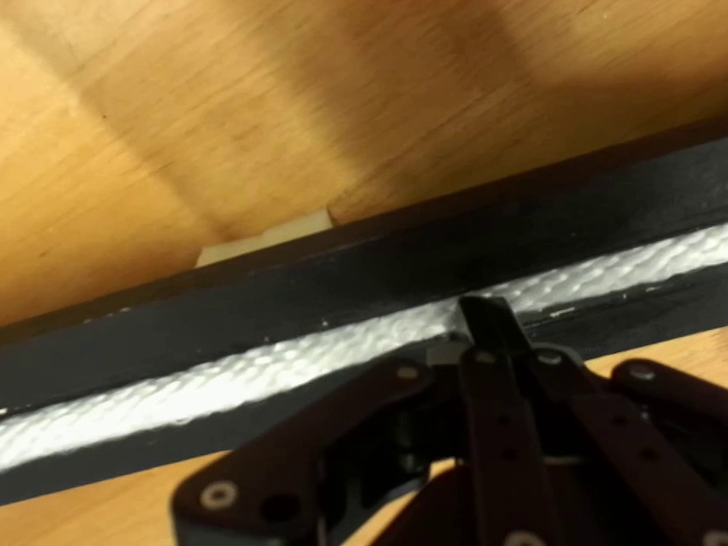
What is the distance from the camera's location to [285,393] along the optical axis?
0.609 ft

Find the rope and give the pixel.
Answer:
[202, 394]

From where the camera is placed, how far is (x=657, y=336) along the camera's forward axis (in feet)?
0.580

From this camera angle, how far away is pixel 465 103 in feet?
0.626

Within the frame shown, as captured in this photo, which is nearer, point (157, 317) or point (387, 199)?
point (157, 317)

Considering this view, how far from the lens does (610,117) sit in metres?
0.194

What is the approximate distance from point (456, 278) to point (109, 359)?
111 mm

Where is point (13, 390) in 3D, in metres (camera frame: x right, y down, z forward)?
(-0.113, 0.038, 0.184)

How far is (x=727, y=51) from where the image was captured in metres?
0.181

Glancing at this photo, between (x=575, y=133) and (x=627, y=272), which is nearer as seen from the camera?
(x=627, y=272)

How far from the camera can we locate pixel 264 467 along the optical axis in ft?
0.300

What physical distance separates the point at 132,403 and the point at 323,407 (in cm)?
10.7

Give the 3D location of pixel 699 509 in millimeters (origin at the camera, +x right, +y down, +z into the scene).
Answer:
(44, 31, 72)

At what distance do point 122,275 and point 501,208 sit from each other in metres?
0.157

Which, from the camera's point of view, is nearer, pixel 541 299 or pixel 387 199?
pixel 541 299

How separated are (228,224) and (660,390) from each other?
160 mm

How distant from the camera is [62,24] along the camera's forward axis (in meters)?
0.177

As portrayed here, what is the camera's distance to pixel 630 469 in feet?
0.273
